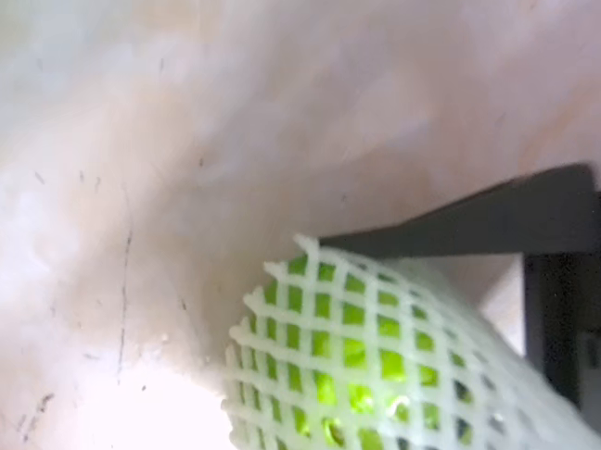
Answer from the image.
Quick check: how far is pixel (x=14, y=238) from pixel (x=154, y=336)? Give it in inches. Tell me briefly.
From pixel (x=14, y=238) to pixel (x=154, y=336) it is 2.1in.

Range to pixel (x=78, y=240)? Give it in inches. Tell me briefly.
The camera sees pixel (x=78, y=240) at a depth of 7.5in.

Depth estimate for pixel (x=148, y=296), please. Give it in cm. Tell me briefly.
From the lens, pixel (x=148, y=296) is about 20.2cm away.

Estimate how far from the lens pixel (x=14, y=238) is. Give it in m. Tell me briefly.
The distance from the camera to pixel (x=14, y=238) is 0.183m.

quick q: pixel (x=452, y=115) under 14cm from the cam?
no

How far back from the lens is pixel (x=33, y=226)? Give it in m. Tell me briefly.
From the viewpoint of this photo, pixel (x=33, y=226) is 0.184m away.

